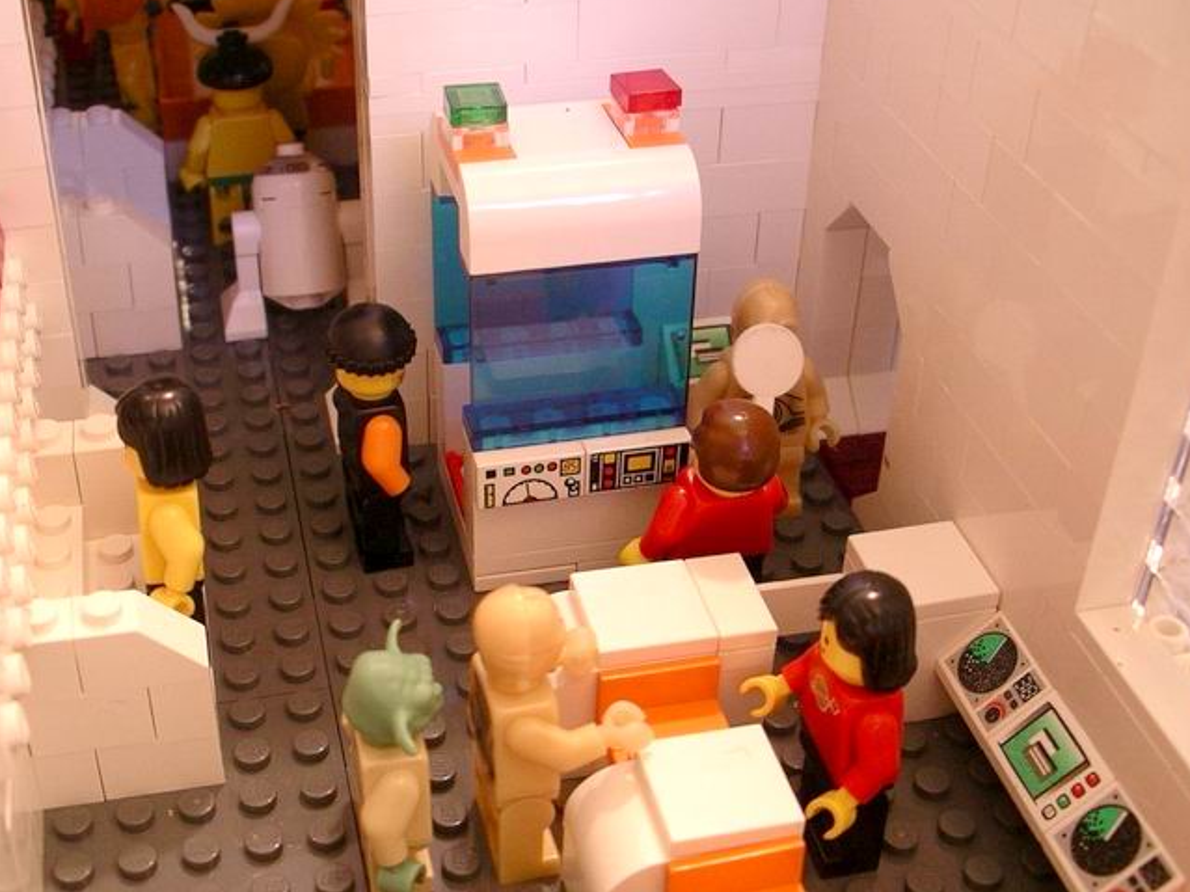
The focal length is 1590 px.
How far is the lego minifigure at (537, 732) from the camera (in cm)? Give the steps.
Edges: (528, 586), (552, 876)
True size ≈ 3.6 cm
Size in the image = √((552 − 528)² + (876 − 586)²) = 291 px
Distance from the camera = focal length × true size ÷ size in the image = 1590 × 3.6 ÷ 291 = 19.7 cm
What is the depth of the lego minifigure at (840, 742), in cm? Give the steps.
Edges: (870, 569), (821, 876)
True size ≈ 3.9 cm
Size in the image = √((870 − 821)² + (876 − 569)²) = 311 px
Distance from the camera = focal length × true size ÷ size in the image = 1590 × 3.9 ÷ 311 = 19.9 cm
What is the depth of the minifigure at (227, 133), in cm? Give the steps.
Edges: (219, 29), (227, 242)
True size ≈ 4.4 cm
Size in the image = √((227 − 219)² + (242 − 29)²) = 213 px
Distance from the camera = focal length × true size ÷ size in the image = 1590 × 4.4 ÷ 213 = 32.8 cm
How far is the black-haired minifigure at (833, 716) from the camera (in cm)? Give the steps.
Edges: (872, 569), (822, 876)
True size ≈ 3.9 cm
Size in the image = √((872 − 822)² + (876 − 569)²) = 311 px
Distance from the camera = focal length × true size ÷ size in the image = 1590 × 3.9 ÷ 311 = 19.9 cm
